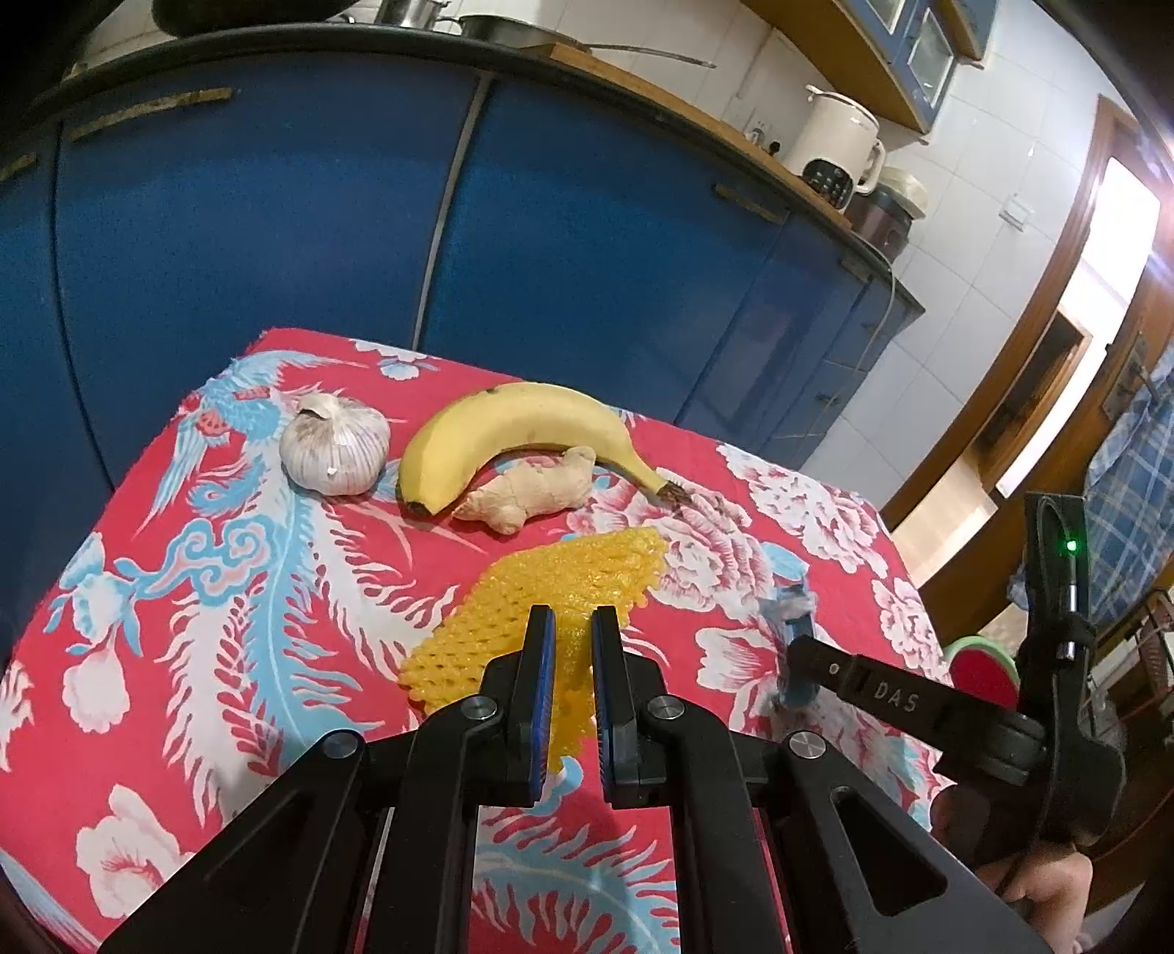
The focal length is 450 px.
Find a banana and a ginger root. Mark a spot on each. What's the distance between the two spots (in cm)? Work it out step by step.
Banana: pixel (499, 419), depth ≈ 22.7 cm
Ginger root: pixel (527, 492), depth ≈ 21.1 cm
Gap across the image ≈ 4.1 cm
Depth gap = 22.7 - 21.1 = 1.6 cm
Distance = sqrt(gap across the image^2 + depth gap^2) = sqrt(4.1^2 + 1.6^2) = 4.4 cm
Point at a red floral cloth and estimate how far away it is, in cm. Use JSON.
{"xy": [230, 617], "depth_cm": 13.4}
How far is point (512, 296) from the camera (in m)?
0.44
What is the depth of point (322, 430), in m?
0.17
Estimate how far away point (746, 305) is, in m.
0.62
